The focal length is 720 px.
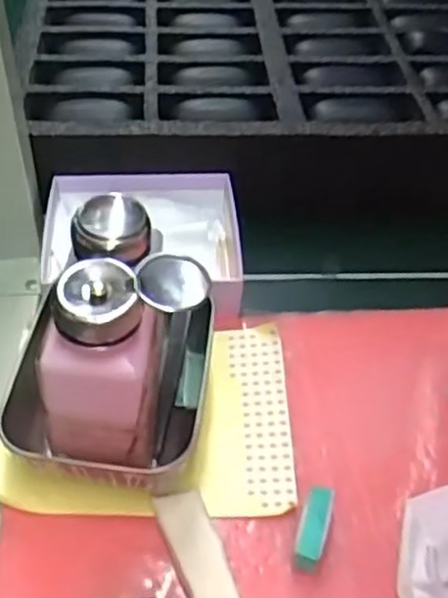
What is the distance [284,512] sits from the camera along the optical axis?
0.389 m

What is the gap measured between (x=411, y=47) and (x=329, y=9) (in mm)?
91

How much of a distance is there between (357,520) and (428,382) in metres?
0.107

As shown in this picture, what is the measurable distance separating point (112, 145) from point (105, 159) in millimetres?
13

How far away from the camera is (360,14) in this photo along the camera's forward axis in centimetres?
64.9

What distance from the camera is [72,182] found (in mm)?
522

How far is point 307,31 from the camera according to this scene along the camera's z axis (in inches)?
24.53

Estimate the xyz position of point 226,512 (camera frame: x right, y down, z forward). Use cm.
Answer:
(0.1, 11.2, 38.8)

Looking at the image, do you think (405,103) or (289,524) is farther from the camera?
(405,103)

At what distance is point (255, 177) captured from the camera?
534 millimetres

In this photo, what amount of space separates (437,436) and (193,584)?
0.167m

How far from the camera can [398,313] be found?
490 millimetres

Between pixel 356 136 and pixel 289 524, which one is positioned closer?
pixel 289 524

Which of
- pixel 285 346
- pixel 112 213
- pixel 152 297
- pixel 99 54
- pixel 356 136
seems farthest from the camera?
pixel 99 54

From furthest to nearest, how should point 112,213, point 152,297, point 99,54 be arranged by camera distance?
1. point 99,54
2. point 112,213
3. point 152,297

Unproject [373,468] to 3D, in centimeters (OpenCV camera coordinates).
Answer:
(8.4, 9.5, 41.7)

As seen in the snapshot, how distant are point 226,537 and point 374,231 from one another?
284mm

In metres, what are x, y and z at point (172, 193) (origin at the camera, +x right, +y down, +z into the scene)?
(-0.039, -0.080, 0.537)

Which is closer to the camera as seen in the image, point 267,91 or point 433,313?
point 433,313

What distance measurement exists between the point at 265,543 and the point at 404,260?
0.827 feet

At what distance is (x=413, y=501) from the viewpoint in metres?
0.399

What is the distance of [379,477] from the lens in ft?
1.355

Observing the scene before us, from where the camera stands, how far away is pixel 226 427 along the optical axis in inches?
16.68
